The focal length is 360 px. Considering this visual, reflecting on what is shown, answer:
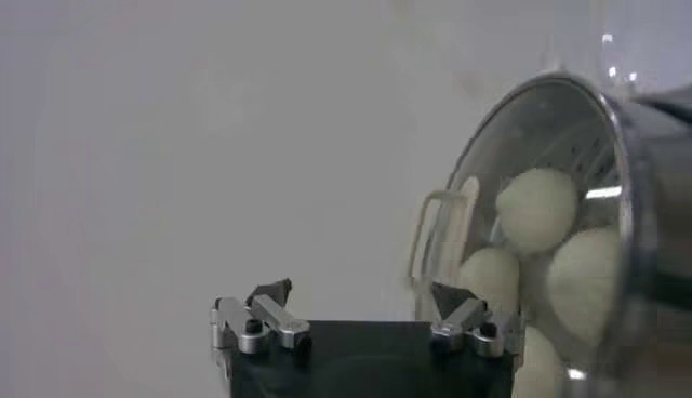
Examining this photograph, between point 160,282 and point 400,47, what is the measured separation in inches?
23.64

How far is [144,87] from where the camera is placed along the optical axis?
599 millimetres

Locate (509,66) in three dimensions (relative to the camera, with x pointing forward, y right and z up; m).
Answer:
(0.701, 0.324, 0.273)

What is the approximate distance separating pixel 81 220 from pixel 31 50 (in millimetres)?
291

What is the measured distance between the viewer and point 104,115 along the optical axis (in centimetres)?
58.3

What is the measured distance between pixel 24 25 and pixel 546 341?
33.81 inches

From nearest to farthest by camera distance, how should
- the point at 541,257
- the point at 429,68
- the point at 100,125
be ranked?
the point at 541,257, the point at 100,125, the point at 429,68

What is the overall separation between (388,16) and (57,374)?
2.719 feet

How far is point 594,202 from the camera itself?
11.72 inches

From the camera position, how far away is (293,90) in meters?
0.649

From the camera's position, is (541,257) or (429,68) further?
(429,68)

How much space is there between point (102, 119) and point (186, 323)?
36.2 centimetres

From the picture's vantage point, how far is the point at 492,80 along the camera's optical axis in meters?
0.692

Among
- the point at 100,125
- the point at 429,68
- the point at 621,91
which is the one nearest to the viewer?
the point at 621,91

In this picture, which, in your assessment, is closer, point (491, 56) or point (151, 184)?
point (151, 184)

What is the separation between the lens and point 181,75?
2.021ft

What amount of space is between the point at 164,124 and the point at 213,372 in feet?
1.353

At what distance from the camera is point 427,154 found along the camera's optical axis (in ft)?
2.157

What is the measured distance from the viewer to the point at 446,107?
0.674 metres

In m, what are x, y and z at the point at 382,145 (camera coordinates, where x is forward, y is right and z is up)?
(0.653, 0.066, 0.108)

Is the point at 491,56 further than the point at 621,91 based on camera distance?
Yes

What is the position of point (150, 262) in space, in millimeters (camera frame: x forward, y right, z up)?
(573, -316, -93)

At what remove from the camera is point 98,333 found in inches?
21.73
